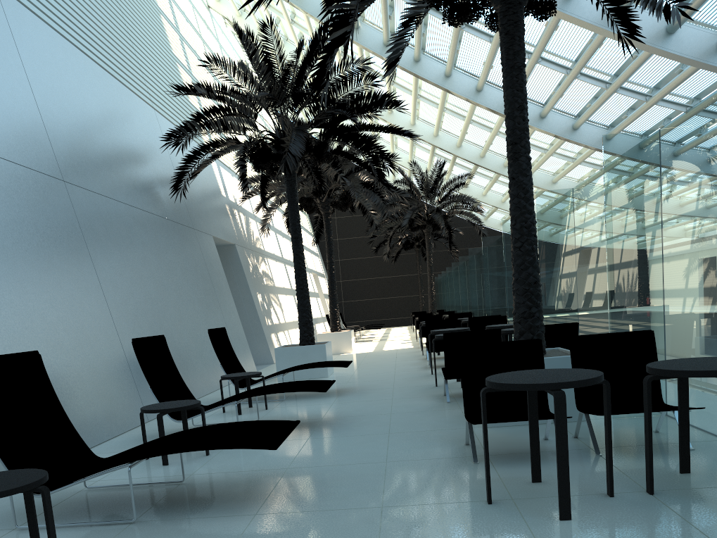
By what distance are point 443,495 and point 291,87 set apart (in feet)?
32.0

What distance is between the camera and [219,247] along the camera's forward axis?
1645 cm

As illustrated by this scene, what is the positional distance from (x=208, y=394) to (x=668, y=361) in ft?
27.1

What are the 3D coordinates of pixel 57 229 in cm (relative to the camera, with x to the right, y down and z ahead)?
(-362, -45, 758)

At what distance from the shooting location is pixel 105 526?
3760mm

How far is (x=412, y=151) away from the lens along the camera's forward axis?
93.8 ft

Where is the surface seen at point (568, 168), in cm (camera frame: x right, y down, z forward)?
(712, -332, 2175)

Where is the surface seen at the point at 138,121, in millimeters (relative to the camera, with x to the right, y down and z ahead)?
(-4100, -2685, 12116)

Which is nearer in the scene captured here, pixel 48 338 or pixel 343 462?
pixel 343 462

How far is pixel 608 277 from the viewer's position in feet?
19.2

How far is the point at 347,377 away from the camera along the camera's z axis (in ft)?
37.6

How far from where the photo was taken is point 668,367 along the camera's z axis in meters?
3.52

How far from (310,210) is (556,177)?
9939mm

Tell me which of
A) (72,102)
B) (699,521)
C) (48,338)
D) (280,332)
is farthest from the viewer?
(280,332)

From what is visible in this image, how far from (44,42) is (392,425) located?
7304 millimetres

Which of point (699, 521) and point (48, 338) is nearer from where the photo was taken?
point (699, 521)

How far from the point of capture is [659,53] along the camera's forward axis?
12121 millimetres

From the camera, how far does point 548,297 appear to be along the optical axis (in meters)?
8.65

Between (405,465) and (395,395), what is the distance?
12.8ft

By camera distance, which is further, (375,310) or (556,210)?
(375,310)

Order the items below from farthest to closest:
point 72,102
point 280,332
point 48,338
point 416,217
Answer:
point 416,217
point 280,332
point 72,102
point 48,338

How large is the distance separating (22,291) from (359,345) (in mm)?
15435

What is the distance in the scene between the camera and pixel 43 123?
27.2 feet
